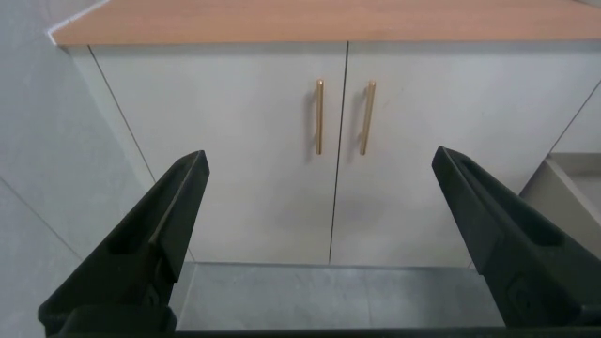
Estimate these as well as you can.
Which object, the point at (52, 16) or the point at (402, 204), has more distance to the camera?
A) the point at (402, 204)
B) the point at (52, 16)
A
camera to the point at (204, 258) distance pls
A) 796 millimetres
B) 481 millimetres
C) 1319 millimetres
A
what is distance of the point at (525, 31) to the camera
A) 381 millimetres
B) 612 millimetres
A
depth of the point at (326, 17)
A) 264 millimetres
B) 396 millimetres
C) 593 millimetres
B
